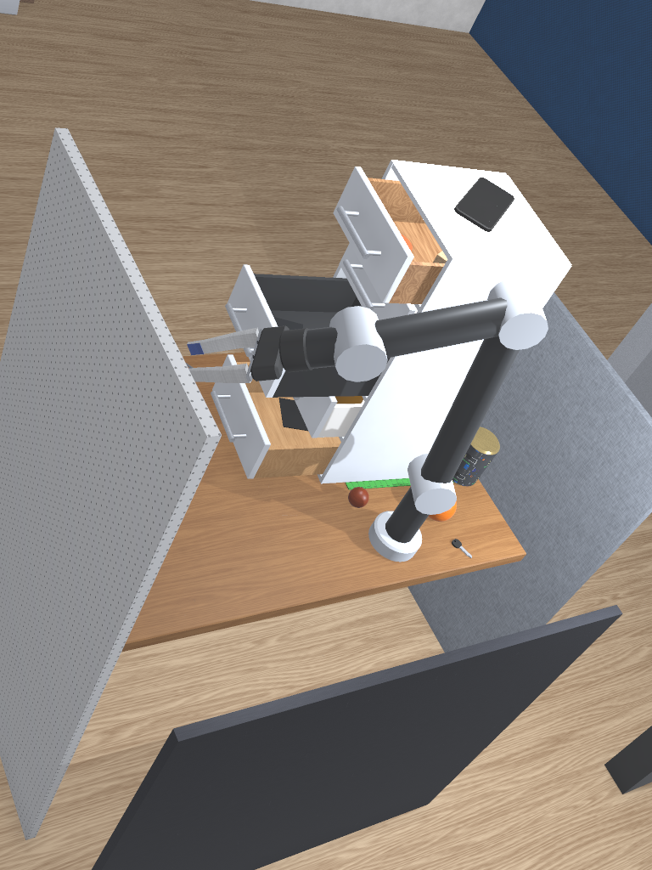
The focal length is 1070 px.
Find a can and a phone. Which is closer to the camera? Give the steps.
Can: pixel (477, 458), depth ≈ 212.6 cm
Phone: pixel (484, 204), depth ≈ 180.4 cm
Compare the depths: 180.4 < 212.6
Closer to the camera: phone
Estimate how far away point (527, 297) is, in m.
1.583
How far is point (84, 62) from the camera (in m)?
4.107
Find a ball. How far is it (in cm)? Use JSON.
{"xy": [358, 497], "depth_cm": 201.0}
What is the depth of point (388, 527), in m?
1.971
